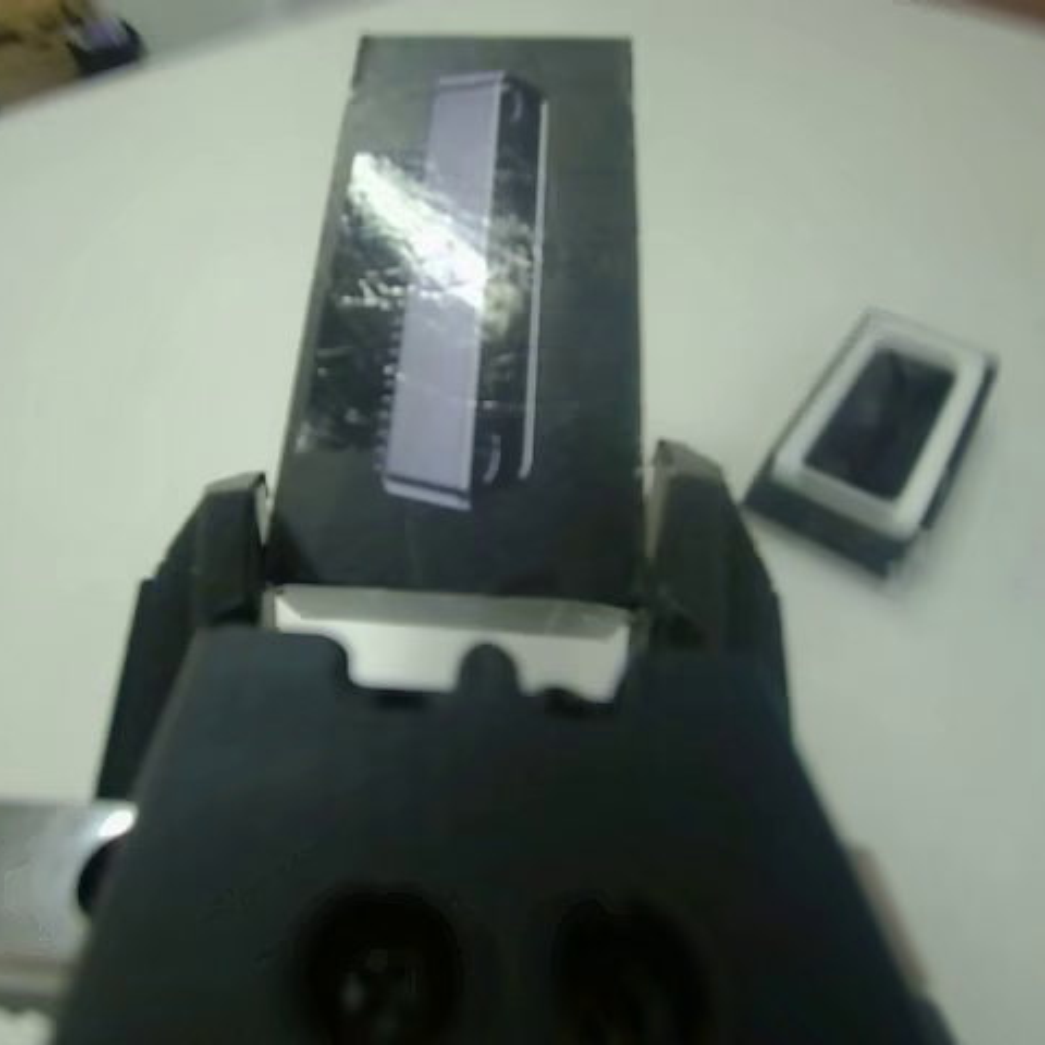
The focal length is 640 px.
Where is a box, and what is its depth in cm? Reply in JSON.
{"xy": [462, 451], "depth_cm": 10.3}
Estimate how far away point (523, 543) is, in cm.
9.6
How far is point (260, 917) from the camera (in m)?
0.039
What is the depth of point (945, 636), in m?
0.204
